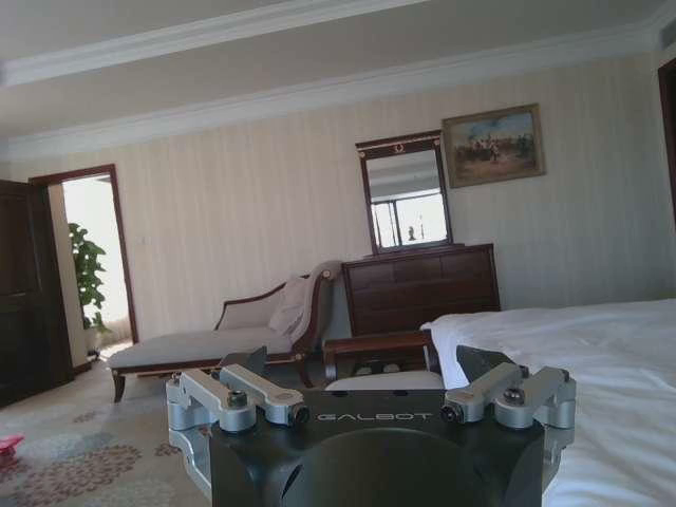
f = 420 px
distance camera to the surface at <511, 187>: 139 inches
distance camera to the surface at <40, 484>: 80 inches
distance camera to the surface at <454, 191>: 141 inches
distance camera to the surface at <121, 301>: 168 inches
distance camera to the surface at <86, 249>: 168 inches
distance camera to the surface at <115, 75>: 119 inches
